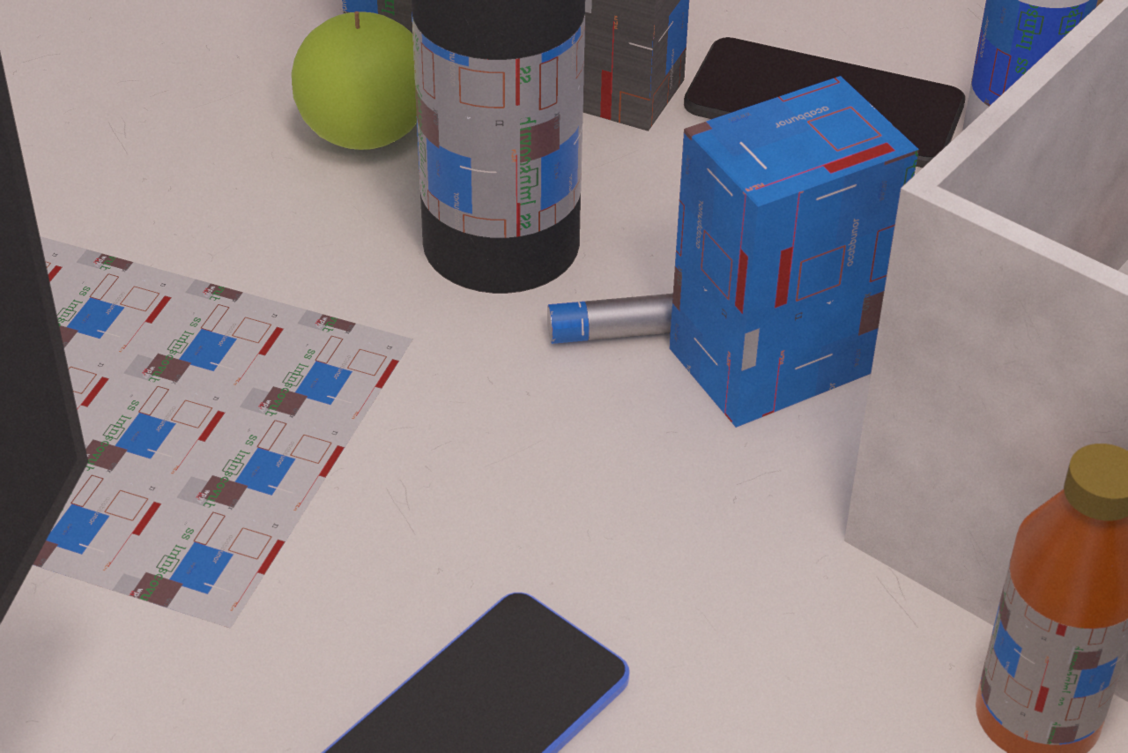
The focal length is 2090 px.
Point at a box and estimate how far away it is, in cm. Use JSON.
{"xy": [785, 247], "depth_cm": 99.1}
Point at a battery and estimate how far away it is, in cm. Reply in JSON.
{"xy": [610, 318], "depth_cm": 109.6}
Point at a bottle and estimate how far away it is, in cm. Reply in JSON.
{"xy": [1062, 615], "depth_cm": 85.1}
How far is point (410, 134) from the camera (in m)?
1.235
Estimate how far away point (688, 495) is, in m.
1.031
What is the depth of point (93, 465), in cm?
104.1
